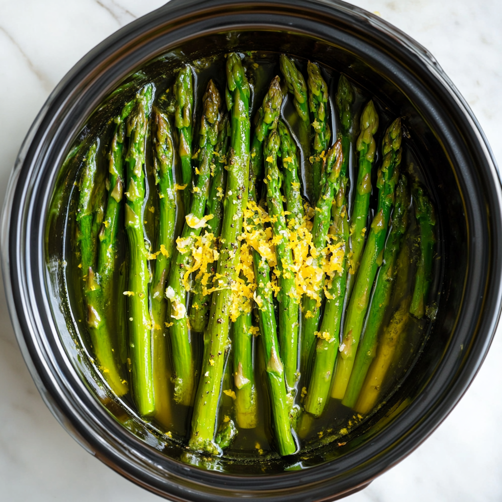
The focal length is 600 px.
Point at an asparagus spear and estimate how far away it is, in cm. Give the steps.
Pixel: (225, 263)
Edges: (204, 450), (239, 59)
Size in the image = sqrt((239 - 204)^2 + (450 - 59)^2) = 393 px
Actual size ≈ 18.0 cm
Distance from the camera = focal length * actual size / size in the image = 600 * 18.0 / 393 = 27.5 cm
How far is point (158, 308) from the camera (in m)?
0.283
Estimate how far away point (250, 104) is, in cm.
28.6
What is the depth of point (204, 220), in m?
0.279
